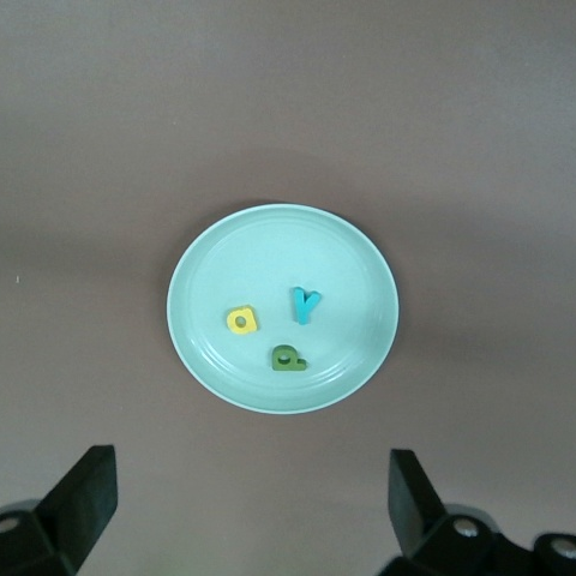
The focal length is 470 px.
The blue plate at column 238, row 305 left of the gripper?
yes

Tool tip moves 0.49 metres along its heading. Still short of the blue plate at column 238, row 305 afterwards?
no

